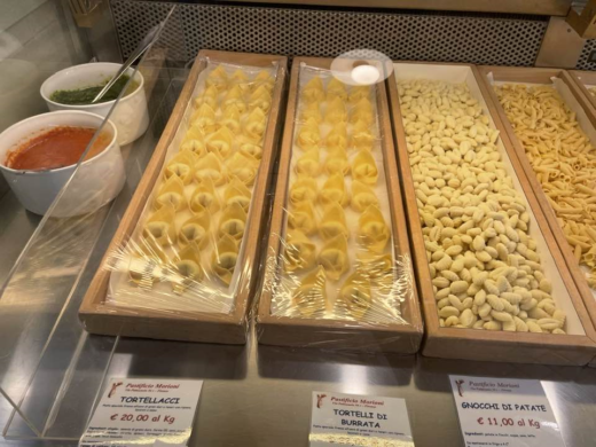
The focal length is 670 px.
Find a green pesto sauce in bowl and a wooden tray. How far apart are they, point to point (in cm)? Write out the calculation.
Green pesto sauce in bowl: pixel (93, 92), depth ≈ 128.3 cm
Wooden tray: pixel (337, 328), depth ≈ 96.3 cm
Gap across the image ≈ 60.6 cm
Depth gap = 128.3 − 96.3 = 32.0 cm
Distance = √(gap across the image² + depth gap²) = √(60.6² + 32.0²) = 68.5 cm
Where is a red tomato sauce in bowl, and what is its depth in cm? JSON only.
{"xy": [56, 148], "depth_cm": 115.4}
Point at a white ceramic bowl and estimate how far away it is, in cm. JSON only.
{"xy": [96, 76], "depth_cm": 132.3}
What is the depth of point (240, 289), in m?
0.99
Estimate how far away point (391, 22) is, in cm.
139.8
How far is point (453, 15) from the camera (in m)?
1.38
